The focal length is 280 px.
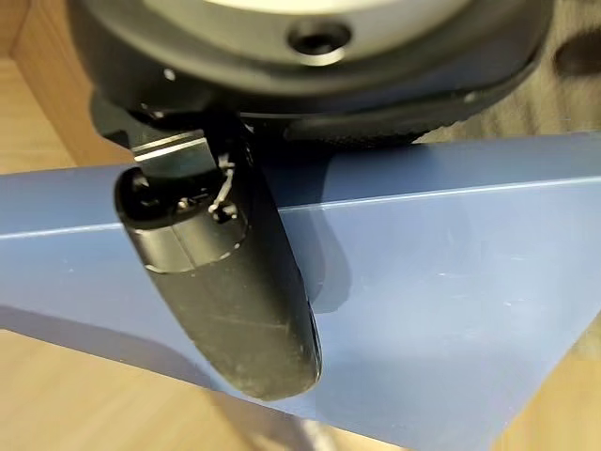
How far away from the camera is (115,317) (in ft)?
0.366

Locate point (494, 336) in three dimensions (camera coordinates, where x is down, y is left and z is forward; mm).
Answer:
(39, -74, 108)

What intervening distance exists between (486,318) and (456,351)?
0.022 metres

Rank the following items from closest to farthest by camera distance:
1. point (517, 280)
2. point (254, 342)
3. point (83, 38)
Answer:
point (83, 38)
point (254, 342)
point (517, 280)

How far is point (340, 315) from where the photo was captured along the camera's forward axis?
10.4cm

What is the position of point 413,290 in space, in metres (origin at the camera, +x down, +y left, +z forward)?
(0.019, -0.038, 0.095)

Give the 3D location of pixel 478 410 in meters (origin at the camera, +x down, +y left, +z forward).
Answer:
(0.091, -0.094, 0.148)

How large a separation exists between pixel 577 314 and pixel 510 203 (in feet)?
0.182

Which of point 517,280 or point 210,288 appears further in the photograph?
point 517,280

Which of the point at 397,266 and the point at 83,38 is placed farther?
the point at 397,266

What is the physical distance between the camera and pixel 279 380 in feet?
0.261

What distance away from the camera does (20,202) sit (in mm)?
109

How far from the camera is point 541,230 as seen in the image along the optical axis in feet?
0.266

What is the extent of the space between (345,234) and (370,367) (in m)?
0.077

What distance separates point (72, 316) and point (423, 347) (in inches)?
5.55

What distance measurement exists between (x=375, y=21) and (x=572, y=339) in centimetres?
13.2

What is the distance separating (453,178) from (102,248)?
112mm

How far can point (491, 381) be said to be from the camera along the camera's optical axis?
0.128 meters

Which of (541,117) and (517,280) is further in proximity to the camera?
(541,117)

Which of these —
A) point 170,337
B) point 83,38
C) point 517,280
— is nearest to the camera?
point 83,38

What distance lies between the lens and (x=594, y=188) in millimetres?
75

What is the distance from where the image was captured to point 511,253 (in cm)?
8.6

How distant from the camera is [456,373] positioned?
0.126 meters
